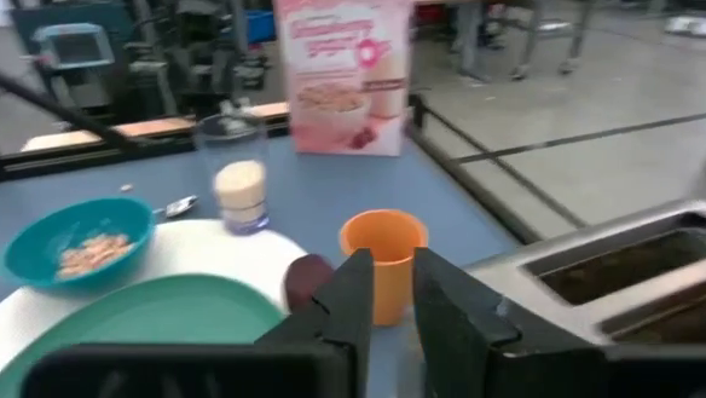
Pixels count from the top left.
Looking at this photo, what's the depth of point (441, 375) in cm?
That's 8 centimetres.
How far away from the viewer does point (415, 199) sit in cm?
Close to 58 centimetres.
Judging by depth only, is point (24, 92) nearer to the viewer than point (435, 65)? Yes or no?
yes
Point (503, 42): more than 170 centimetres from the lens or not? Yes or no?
yes
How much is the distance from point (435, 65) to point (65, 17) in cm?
Close to 301 centimetres.
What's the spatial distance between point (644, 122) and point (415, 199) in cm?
Just about 296 centimetres.
